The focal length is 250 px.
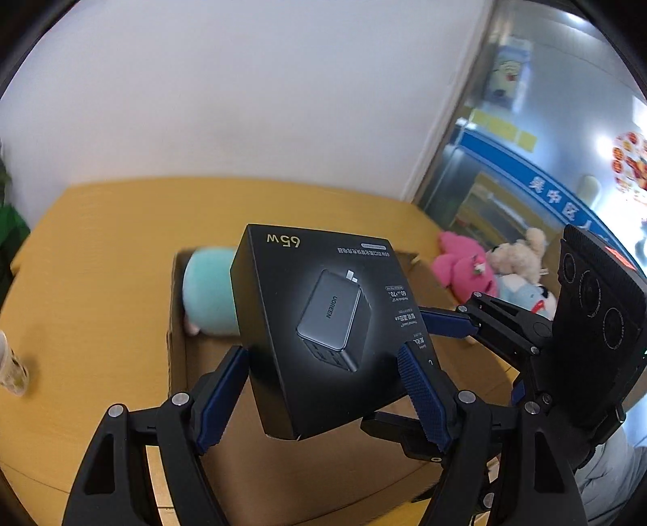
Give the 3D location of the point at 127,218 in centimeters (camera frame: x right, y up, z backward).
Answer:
(-43.2, 13.4, -41.1)

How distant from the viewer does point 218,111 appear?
0.532 m

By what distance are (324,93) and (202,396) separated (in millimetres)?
799

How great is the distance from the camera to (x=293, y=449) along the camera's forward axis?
22.5 cm

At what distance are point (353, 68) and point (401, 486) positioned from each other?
0.961 meters

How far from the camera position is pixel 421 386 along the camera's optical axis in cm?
8.7

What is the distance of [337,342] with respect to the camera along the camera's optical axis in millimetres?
104

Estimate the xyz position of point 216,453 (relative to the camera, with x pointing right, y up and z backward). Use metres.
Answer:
(-0.113, -0.181, -0.195)

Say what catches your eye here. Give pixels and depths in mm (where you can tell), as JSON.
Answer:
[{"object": "cardboard box", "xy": [178, 324], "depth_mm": 236}, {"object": "plush toy", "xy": [208, 290], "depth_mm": 238}, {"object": "bench", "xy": [100, 262]}, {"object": "black charger box", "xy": [323, 324], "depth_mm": 108}]

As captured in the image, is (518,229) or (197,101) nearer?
(197,101)

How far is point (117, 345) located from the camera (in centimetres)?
23.4

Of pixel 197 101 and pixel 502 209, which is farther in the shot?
pixel 502 209

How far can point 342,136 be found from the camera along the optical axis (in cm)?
73.0

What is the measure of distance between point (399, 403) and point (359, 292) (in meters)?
0.258

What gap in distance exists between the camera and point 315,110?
0.634 m

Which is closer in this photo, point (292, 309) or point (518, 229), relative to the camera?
point (292, 309)

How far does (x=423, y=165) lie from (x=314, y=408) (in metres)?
1.075

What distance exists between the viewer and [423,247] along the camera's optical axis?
72.0cm
